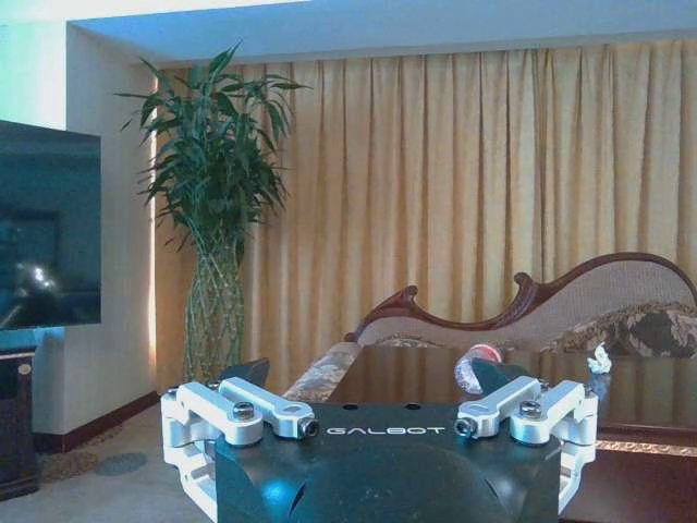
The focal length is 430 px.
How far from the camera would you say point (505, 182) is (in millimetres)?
2632

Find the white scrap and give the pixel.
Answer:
(599, 356)

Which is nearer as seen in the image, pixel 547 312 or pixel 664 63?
pixel 547 312

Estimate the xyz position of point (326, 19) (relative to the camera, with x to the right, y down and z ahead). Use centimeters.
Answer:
(-13.1, -130.9, 225.2)

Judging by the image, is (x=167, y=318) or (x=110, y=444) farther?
(x=167, y=318)

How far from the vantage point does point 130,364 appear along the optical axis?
2740 millimetres

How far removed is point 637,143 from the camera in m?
2.557

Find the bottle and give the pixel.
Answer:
(467, 376)

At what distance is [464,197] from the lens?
2.687 m

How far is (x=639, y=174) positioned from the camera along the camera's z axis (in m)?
2.554

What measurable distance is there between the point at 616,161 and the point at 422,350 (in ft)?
7.515

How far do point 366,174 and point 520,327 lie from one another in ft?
4.384

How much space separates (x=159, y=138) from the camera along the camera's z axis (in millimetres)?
2871

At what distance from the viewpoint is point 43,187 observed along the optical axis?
1986 millimetres

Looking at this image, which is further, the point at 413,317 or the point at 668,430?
the point at 413,317

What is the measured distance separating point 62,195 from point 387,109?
189.3 cm

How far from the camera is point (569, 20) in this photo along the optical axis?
2.298 m

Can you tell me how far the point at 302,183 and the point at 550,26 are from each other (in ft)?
5.576

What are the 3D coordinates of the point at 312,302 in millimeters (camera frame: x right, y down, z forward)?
(-258, 236, 2855)
